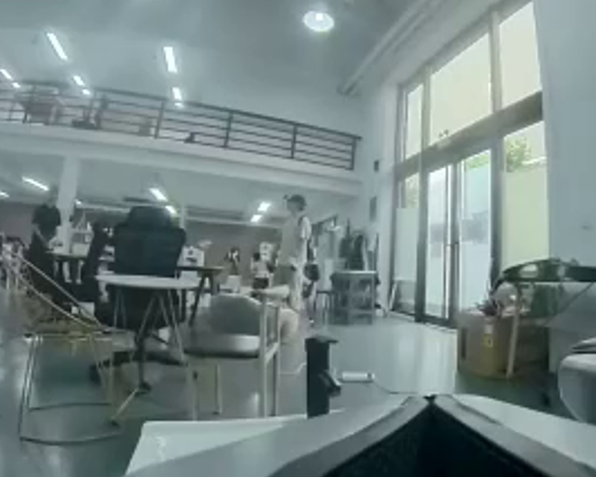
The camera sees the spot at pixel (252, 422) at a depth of 60.9 cm.
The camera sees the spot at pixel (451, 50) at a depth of 449.8 cm.
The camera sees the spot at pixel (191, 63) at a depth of 620.3 cm.
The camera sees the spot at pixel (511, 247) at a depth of 311.3 cm.
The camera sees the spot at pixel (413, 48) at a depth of 501.6 cm.
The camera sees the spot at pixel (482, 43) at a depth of 379.7 cm.
